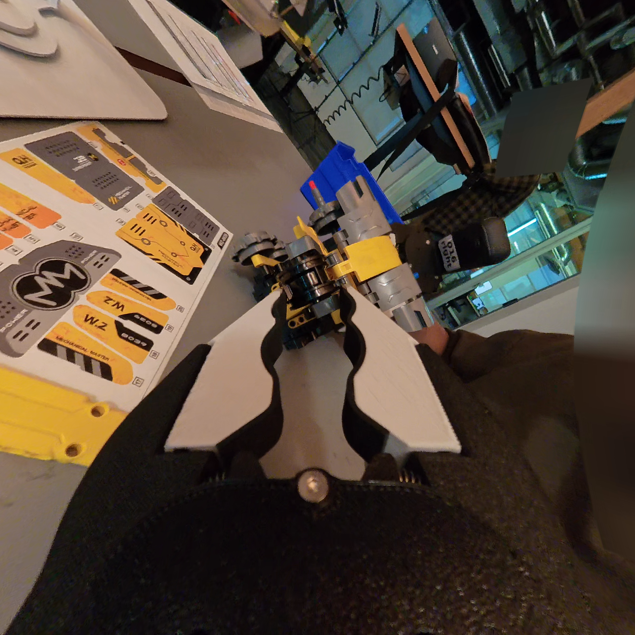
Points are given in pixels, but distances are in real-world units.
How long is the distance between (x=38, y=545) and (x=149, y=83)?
1.273ft

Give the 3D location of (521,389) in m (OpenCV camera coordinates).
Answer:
(0.250, 0.088, 0.326)

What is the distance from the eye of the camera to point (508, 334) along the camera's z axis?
409mm

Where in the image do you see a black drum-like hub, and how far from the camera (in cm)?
[309,280], 15.4 cm

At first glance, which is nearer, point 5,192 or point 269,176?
point 5,192

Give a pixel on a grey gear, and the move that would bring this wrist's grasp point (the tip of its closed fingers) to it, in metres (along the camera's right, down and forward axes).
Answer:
[256,245], offset (-0.046, -0.039, 0.045)

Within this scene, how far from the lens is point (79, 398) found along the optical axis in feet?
0.375

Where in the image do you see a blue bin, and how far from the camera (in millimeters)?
[340,172], 458 millimeters

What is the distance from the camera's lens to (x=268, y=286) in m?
0.219

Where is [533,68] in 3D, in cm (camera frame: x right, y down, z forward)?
(291.3, -335.4, 359.1)

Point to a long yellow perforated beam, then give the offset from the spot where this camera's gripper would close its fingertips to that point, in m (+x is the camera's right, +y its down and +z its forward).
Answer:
(51, 426), offset (-0.103, 0.057, -0.049)

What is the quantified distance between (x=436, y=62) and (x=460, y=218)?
90.0 cm

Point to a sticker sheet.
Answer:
(103, 257)

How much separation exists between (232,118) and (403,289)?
0.413m

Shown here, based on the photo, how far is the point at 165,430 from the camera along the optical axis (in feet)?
0.217

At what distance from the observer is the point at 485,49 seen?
14.599 feet

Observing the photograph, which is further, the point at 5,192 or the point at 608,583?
the point at 608,583

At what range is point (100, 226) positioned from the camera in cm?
16.6

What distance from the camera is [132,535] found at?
0.046m

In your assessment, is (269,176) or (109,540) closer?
(109,540)

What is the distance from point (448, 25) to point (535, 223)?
3696 mm

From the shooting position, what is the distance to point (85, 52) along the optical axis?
22.5 centimetres
